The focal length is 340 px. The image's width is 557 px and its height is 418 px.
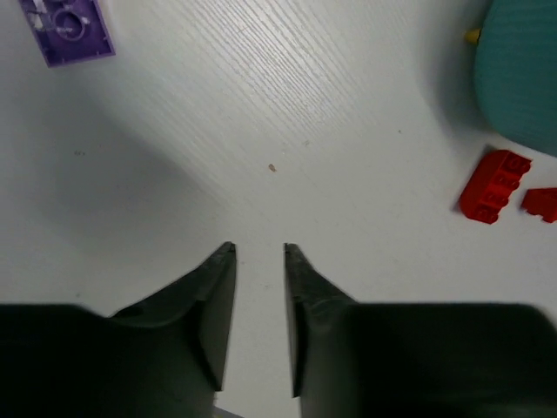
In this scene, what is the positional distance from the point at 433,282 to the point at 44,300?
1.125ft

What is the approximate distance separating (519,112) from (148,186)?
23.5 centimetres

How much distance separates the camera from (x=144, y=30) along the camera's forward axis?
184 mm

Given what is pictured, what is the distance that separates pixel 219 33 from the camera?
195 mm

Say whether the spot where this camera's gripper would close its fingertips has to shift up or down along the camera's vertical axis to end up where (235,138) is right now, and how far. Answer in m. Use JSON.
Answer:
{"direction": "up", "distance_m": 0.065}

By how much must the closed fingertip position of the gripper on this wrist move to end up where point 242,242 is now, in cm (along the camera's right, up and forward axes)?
(-1.7, -0.6, 11.2)

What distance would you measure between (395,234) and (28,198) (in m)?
0.277

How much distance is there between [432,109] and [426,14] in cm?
6.5

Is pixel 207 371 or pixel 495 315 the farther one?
pixel 207 371

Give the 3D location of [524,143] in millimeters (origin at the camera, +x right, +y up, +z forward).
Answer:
(166, 45, 222)

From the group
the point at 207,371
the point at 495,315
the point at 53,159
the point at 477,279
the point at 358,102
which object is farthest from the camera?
the point at 477,279

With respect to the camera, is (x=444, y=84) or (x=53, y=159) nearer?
(x=53, y=159)

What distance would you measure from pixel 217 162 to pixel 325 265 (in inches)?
5.23

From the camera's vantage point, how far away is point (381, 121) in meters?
0.249

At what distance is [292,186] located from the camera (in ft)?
0.829

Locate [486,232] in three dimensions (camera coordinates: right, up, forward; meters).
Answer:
(0.212, -0.020, 0.335)

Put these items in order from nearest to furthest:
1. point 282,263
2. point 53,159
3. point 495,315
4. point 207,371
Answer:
point 495,315 < point 207,371 < point 53,159 < point 282,263

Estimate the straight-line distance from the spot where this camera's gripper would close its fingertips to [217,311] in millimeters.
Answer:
52

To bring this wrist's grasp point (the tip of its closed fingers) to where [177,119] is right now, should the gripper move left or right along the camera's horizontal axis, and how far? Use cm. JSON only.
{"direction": "left", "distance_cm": 5.2}

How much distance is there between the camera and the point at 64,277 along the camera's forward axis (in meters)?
0.234

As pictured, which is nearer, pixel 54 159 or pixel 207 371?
pixel 207 371

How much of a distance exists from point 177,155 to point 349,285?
0.633 ft

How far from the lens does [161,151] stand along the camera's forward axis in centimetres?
21.5

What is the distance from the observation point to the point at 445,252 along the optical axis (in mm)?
331

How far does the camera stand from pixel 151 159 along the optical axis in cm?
21.5

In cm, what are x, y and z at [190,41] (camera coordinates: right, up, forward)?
(-4.6, 9.7, 19.2)

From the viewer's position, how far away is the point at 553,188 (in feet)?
1.085
